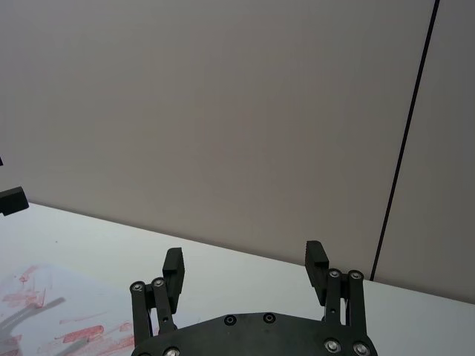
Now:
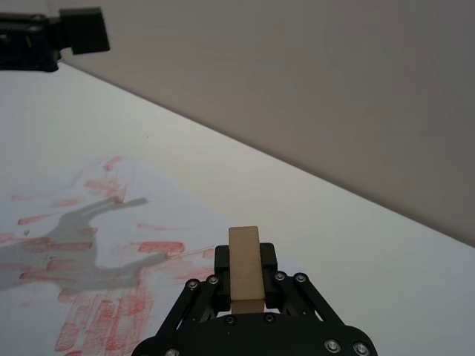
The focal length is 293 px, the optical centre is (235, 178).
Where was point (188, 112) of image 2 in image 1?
[94, 211]
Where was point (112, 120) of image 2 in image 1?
[20, 233]
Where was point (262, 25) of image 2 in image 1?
[142, 145]
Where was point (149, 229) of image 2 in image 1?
[71, 322]
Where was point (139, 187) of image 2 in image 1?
[57, 288]
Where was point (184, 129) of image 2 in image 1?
[92, 227]
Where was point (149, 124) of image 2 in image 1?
[59, 229]
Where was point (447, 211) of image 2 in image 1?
[292, 249]
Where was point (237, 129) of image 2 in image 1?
[138, 219]
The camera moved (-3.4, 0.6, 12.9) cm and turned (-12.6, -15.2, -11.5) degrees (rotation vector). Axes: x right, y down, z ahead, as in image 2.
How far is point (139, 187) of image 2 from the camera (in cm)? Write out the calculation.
Match in image 1: (57, 288)
Lens distortion: small
With the camera's turn undone = (57, 288) rotated by (12.6, 15.2, 11.5) degrees = (146, 187)
Disparity in x = 146 - 139 = 7 px, too small to triangulate
Depth by eye: about 34.7 cm
